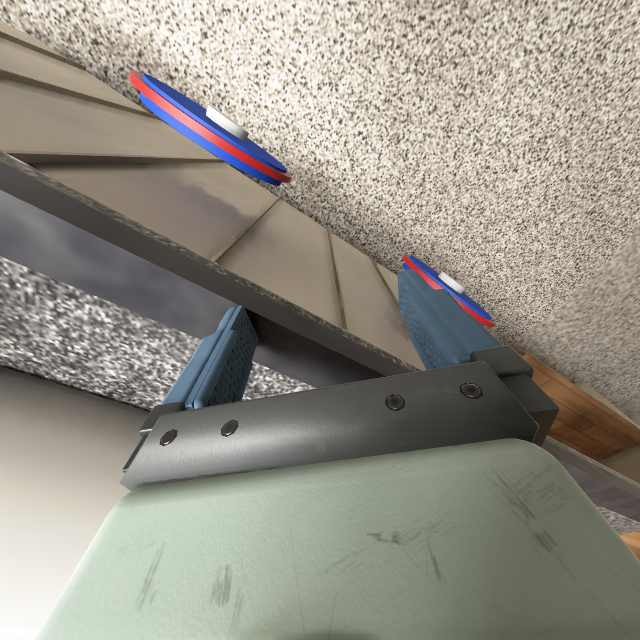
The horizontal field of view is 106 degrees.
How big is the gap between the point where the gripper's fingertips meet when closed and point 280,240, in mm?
546

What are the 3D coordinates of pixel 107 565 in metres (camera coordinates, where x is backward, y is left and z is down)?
(-0.044, 0.039, 0.045)

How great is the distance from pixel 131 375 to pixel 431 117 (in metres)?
1.26

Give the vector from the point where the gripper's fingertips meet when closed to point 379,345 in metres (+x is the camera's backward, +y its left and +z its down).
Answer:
(-0.345, -0.122, 0.060)

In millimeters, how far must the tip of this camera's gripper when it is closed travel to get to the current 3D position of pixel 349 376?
67

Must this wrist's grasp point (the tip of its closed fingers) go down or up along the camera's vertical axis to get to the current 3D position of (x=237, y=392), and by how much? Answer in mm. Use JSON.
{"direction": "down", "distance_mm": 44}

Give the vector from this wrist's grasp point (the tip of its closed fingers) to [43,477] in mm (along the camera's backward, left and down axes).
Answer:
(-23, 204, 123)

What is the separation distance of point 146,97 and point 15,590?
0.55m

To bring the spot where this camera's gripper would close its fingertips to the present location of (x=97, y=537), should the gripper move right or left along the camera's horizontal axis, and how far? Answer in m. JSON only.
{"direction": "left", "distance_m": 0.046}

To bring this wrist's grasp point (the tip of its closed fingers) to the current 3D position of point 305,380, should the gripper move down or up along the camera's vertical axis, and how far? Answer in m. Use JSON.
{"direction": "down", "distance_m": 0.055}

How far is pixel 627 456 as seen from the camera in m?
1.43

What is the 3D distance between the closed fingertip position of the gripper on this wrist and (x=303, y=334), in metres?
0.03

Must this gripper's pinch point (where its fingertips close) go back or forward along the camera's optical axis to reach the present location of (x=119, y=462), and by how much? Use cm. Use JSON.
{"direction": "forward", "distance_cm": 5.1}

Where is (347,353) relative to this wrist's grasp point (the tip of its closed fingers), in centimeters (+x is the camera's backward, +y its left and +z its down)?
(-2.9, -1.9, 3.3)

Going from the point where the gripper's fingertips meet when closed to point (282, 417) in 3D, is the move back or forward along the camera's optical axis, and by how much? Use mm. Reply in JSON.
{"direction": "back", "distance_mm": 91}

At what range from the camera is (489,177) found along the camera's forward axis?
41.34 inches

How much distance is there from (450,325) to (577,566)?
6.8 centimetres

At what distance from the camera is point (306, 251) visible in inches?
27.72

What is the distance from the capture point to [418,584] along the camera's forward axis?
3.4 centimetres

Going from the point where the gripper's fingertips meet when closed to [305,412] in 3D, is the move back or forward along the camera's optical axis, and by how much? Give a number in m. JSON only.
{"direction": "back", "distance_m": 0.091}
